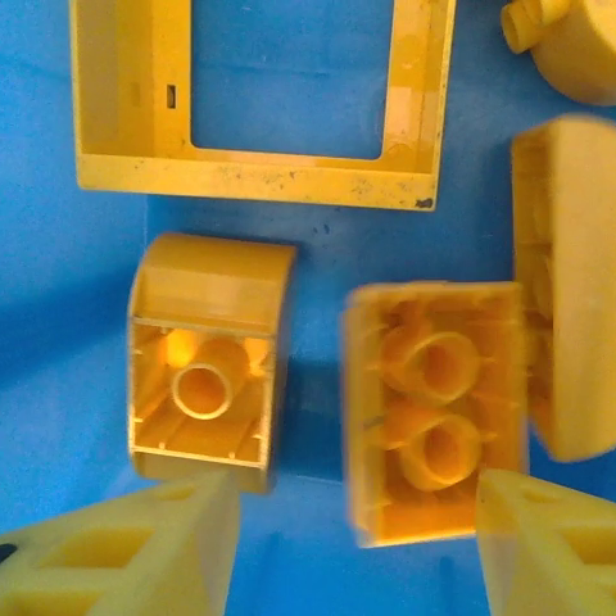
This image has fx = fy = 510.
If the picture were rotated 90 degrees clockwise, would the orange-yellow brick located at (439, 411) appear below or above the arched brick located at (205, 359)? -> below
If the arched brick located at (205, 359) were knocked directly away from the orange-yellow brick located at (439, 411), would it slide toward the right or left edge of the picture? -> left
